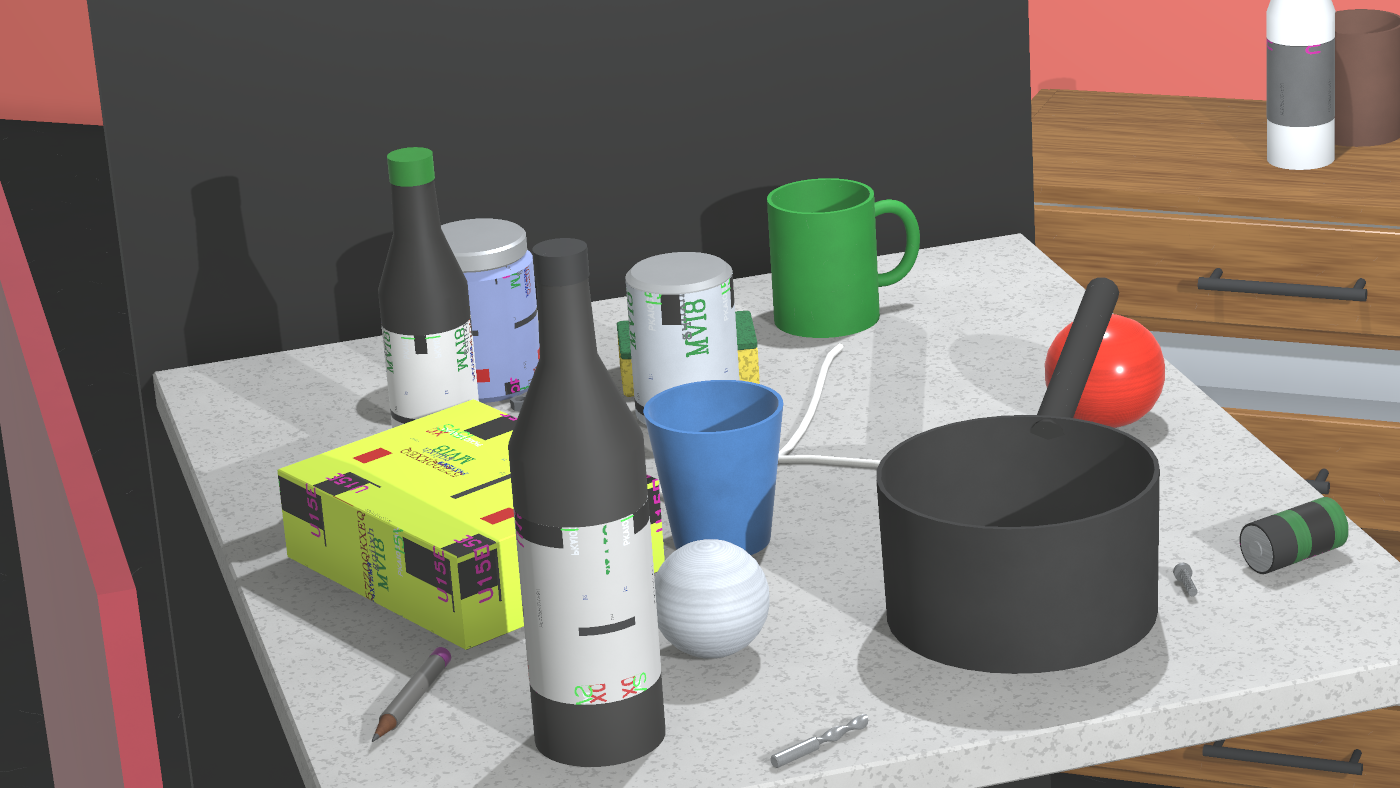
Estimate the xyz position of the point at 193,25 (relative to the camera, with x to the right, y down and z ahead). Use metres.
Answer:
(-0.364, -0.265, 2.550)

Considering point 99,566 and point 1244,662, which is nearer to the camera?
point 99,566

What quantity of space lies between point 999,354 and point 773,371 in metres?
0.163

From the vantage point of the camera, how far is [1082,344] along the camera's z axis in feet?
7.462

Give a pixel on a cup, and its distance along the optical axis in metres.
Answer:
(717, 459), 2.228 metres

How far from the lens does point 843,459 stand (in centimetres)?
239.1

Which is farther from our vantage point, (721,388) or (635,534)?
(721,388)

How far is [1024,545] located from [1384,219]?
1112 mm

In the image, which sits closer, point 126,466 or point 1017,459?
point 1017,459

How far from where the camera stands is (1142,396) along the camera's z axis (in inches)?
94.08

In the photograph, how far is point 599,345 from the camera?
8.618ft

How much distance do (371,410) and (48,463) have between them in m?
0.485

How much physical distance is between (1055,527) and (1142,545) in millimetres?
72

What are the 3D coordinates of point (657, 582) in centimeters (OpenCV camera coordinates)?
(-2.5, 11.3, 212.1)

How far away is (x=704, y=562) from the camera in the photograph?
2106mm

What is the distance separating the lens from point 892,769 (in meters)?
2.009

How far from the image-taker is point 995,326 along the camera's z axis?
8.570ft

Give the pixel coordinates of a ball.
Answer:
[711, 598]

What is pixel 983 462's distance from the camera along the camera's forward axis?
221.9 cm
